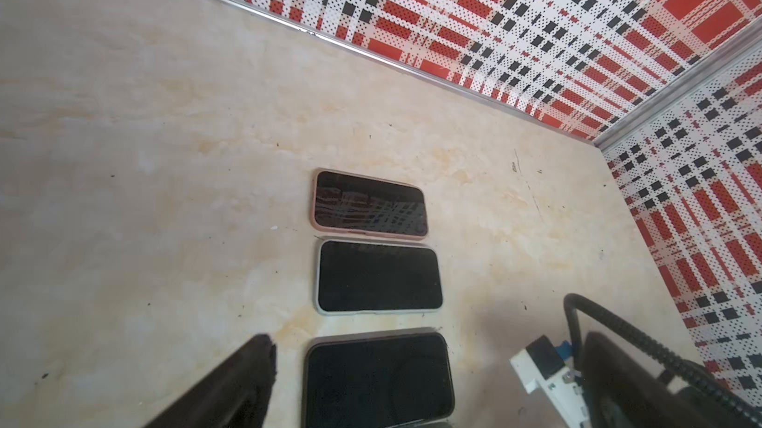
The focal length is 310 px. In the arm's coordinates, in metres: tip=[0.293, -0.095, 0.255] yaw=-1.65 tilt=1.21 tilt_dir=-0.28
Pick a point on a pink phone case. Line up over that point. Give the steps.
Pink phone case: at (323, 228)
Going straight down, the gripper lands at: (288, 421)
Offset right in the picture ≈ -0.007 m (measured in the arm's xy plane; from this camera angle, the point appears right of the landing spot)
Offset up in the picture ≈ 0.162 m
Picture right, in the arm's axes = (cos(yaw), sin(yaw)) = (cos(-1.65), sin(-1.65)) = (-0.079, -0.997)
Picture up, in the arm's axes = (-sin(yaw), cos(yaw)) = (0.997, -0.079)
Move = offset right · picture right + offset up · picture up = -0.007 · (-0.079, -0.997) + 0.162 · (0.997, -0.079) = (0.162, -0.006) m
Goal = tip + move = (0.293, -0.095) + (0.162, -0.006) = (0.455, -0.101) m
Distance to move = √(0.162² + (-0.006)²) = 0.162 m
Lined up to begin with (within 0.02 m)? 0.162 ≥ 0.02, so no
